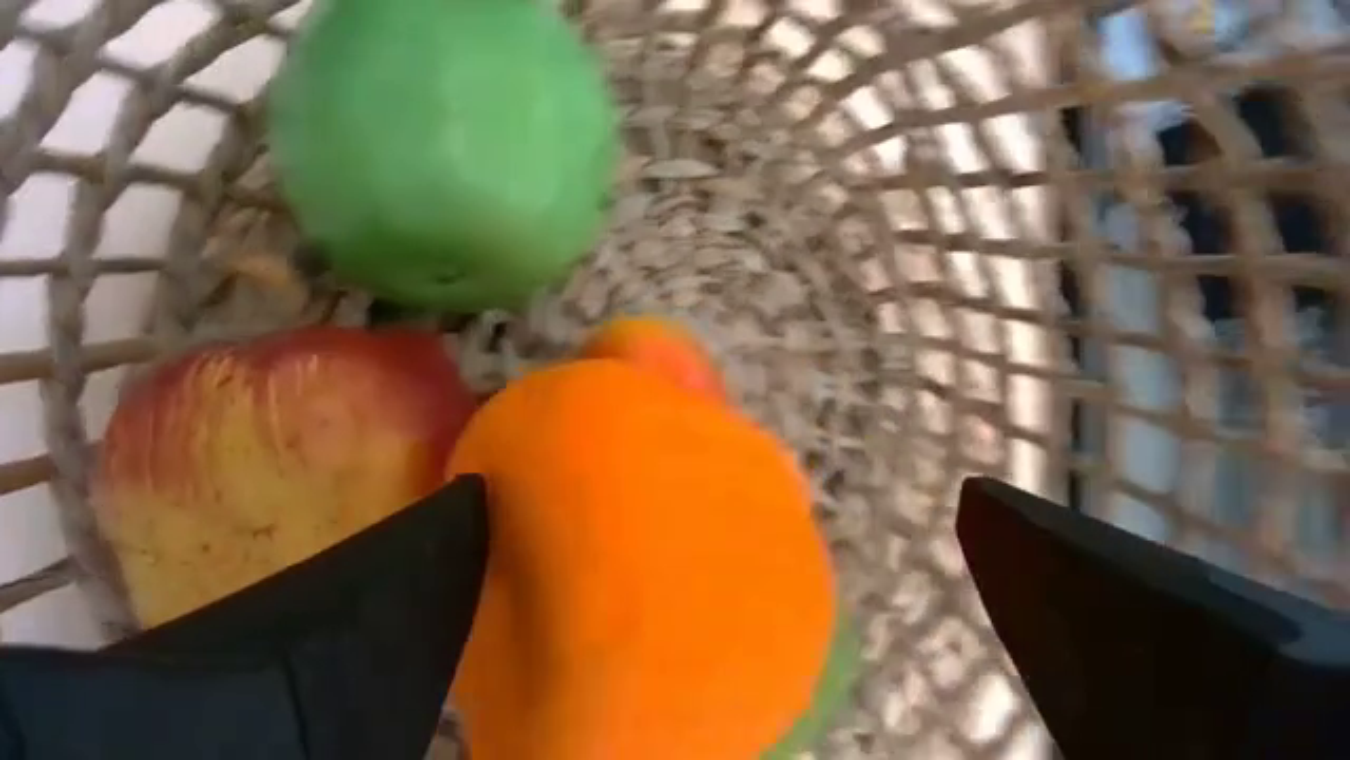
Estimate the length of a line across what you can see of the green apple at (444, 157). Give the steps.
Actual span ≈ 7.8 cm
Edge pixels: (271, 157), (616, 157)
Span in the image = 616 − 271 = 345 px
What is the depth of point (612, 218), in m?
0.237
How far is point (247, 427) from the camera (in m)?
0.117
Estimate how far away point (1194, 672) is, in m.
0.065
